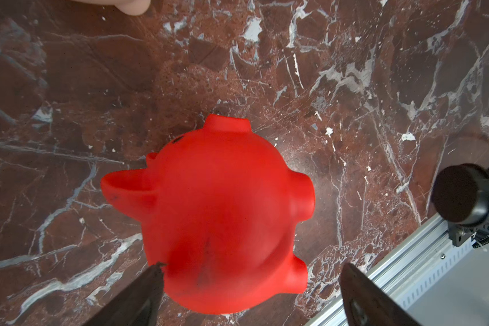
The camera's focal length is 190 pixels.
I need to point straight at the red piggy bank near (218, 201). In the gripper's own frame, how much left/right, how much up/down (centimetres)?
It's 1.5 cm left and 3.4 cm up in the gripper's frame.
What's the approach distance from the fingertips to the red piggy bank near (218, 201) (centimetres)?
About 1.0 cm, forward only.
